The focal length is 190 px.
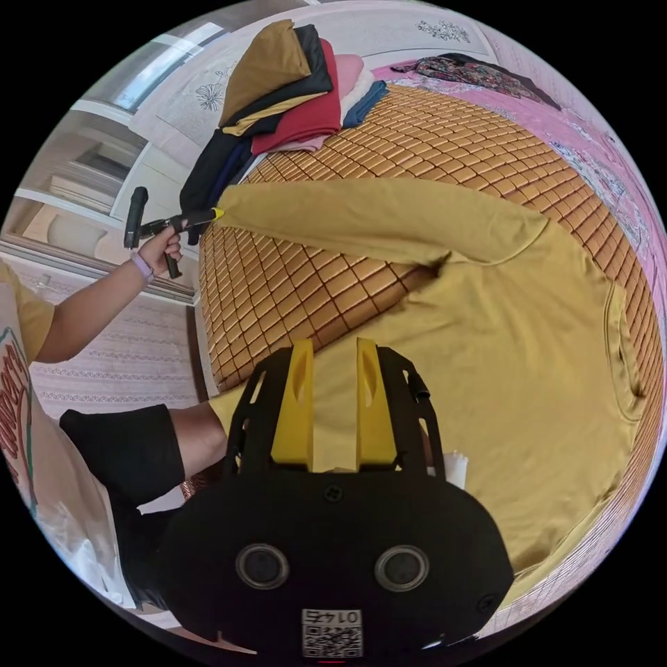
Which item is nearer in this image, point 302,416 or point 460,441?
point 302,416

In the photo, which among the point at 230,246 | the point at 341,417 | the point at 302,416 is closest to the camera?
the point at 302,416

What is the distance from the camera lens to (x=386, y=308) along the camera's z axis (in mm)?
204

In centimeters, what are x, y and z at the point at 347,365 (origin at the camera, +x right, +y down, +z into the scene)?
(1.7, 2.9, 21.0)

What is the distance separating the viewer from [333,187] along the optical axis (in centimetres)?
23.4

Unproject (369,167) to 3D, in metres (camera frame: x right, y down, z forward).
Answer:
(0.059, -0.274, 0.236)

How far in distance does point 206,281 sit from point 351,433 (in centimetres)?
46.2

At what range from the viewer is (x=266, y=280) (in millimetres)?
293

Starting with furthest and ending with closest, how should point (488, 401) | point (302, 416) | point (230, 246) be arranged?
point (230, 246) → point (488, 401) → point (302, 416)

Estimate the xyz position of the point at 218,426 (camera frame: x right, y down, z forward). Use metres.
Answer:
(-0.244, 0.189, 0.348)

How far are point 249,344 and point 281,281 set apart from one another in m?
0.111

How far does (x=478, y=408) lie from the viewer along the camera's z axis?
149mm

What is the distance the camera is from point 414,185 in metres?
0.186

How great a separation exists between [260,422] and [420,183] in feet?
0.952

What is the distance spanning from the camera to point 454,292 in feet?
0.545

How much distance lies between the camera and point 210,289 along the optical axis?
386 mm

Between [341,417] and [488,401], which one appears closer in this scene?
[488,401]

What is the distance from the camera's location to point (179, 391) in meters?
1.151

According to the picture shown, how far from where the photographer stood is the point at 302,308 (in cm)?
25.3

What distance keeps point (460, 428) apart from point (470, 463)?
0.043 metres

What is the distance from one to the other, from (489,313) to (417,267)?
0.298 ft

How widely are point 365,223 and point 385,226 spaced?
0.026 metres

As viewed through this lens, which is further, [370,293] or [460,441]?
[370,293]
